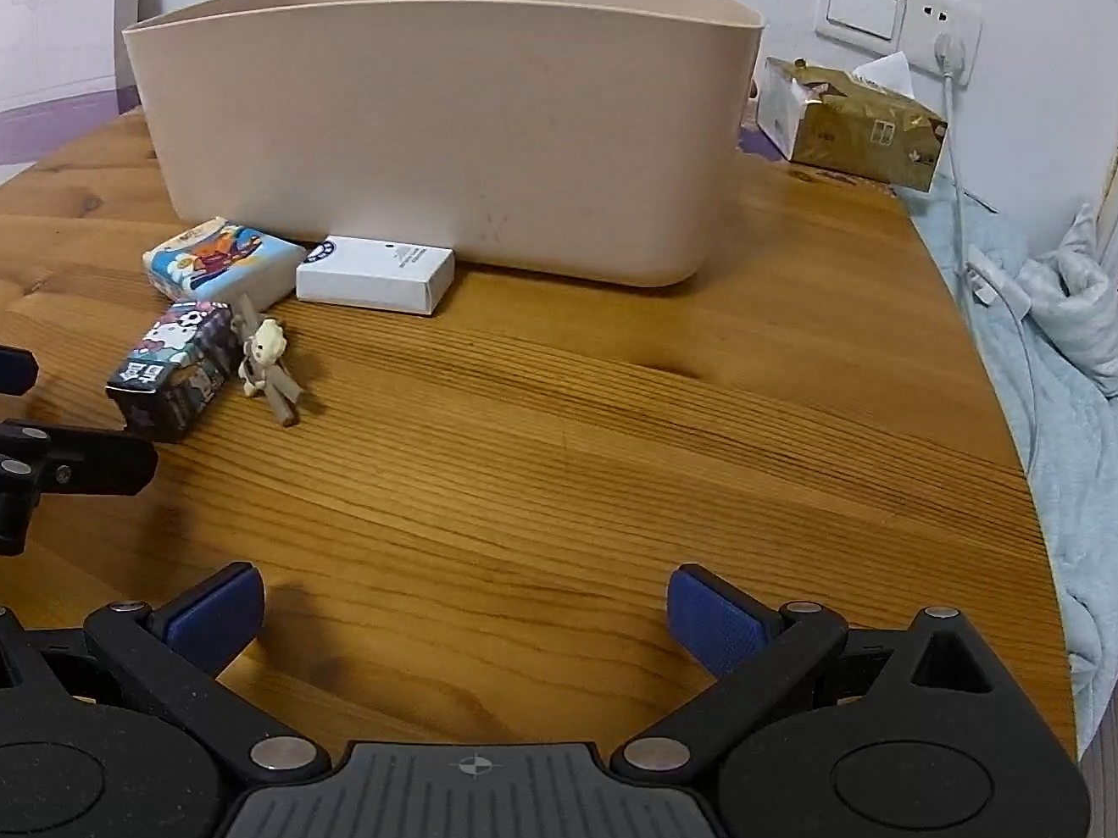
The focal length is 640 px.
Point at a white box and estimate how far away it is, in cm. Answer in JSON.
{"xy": [345, 272], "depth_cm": 24.2}
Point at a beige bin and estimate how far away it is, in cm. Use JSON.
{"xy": [501, 115], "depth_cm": 20.5}
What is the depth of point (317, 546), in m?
0.17
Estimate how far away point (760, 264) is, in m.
0.28
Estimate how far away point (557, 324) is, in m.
0.24
